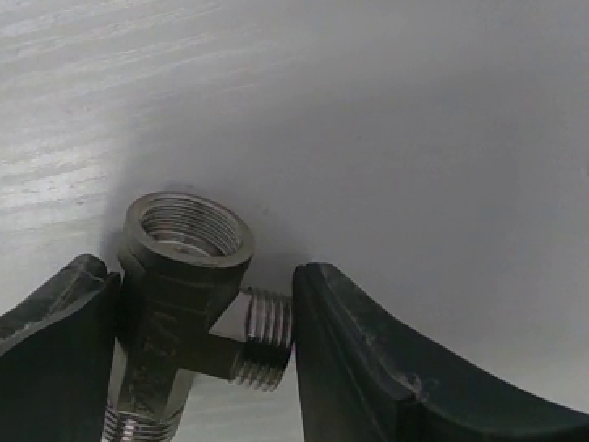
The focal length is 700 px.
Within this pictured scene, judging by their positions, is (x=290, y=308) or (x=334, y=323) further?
(x=290, y=308)

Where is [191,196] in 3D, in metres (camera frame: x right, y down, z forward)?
(-0.021, -0.005, 0.142)

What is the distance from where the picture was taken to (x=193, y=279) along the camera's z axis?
0.420ft

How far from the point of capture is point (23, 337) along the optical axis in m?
0.092

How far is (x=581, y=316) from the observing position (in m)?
0.157

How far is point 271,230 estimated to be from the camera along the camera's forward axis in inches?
5.80

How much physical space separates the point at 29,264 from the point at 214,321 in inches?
1.84

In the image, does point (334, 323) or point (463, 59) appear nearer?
point (334, 323)

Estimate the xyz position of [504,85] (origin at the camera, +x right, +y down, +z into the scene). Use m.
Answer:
(0.039, -0.026, 0.137)

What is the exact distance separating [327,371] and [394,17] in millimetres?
67

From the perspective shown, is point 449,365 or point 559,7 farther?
point 559,7

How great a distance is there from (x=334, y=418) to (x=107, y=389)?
0.165ft

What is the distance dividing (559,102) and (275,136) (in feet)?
0.178

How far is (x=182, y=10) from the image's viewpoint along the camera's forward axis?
0.422 ft

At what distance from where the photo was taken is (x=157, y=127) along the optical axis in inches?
5.41

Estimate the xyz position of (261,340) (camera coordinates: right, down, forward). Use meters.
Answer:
(-0.007, 0.023, 0.134)

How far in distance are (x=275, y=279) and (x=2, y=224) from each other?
6.0cm

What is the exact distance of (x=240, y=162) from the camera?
141mm

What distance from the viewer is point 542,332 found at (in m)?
0.158

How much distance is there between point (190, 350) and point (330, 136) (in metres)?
0.050

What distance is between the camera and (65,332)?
0.097 m
